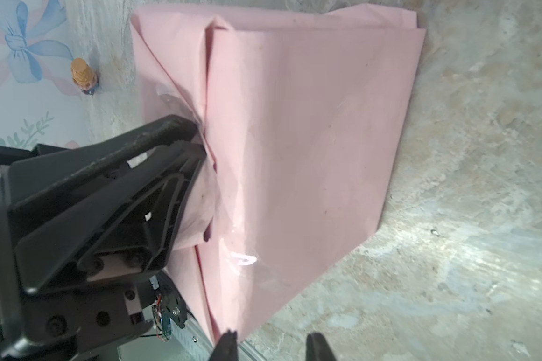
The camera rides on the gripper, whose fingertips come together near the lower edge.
[request] Must the jaws be moved left so they line up with the paper @ [307, 134]? Yes or no?
[reply] No.
[request] Robot self-check: advance 20cm in gripper direction; still short of the paper @ [307, 134]? Yes or no?
[reply] No.
